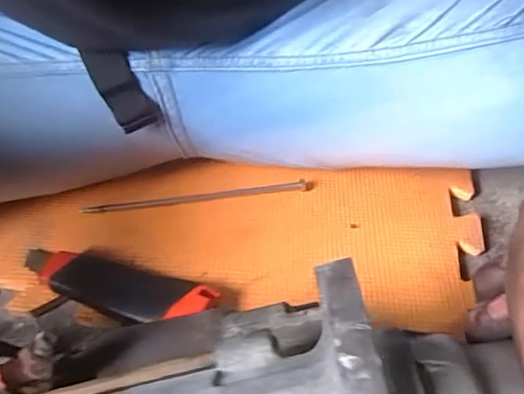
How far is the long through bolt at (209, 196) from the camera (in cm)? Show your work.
Opposite edges: (80, 209), (311, 184)
Real span ≈ 19.0 cm
Span in pixels = √((311 − 80)² + (209 − 184)²) = 232 px
Focal length ≈ 520 px
Distance from the camera = focal length × real span / span in pixels = 520 × 19.0 / 232 = 42.6 cm
